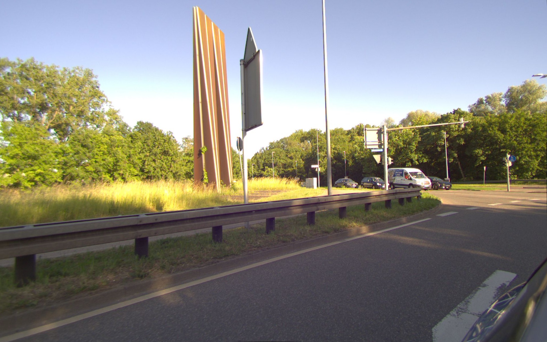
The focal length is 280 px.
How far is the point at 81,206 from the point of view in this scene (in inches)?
358

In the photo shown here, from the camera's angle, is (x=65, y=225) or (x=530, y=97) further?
(x=530, y=97)

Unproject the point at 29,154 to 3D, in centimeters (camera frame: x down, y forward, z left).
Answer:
(-176, 3801, 3232)

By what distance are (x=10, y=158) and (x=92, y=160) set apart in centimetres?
991

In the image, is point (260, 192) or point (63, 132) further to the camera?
point (63, 132)

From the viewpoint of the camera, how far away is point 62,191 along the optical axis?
31.8ft

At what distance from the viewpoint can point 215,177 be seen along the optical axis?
61.2 feet

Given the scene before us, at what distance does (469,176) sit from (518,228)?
5346 cm

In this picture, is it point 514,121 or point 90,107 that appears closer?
point 514,121

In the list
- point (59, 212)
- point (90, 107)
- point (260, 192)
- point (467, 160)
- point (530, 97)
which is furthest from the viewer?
point (90, 107)

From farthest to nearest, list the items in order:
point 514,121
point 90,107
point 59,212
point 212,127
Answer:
1. point 90,107
2. point 514,121
3. point 212,127
4. point 59,212

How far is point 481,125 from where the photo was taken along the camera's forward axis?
152 feet

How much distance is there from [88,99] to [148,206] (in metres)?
66.6

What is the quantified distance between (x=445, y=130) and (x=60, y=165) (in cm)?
6789

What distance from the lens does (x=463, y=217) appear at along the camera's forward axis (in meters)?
9.06

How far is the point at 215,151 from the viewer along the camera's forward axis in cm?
1874

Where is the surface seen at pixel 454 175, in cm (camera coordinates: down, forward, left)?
(144, 5754, -3759)

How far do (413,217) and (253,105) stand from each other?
593cm

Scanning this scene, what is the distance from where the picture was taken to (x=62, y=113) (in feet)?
217

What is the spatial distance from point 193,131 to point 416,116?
66962 millimetres

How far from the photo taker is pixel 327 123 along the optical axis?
9538 mm

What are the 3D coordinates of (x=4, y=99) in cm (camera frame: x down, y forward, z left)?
(-1236, 5359, 5027)

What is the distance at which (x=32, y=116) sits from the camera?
190 feet
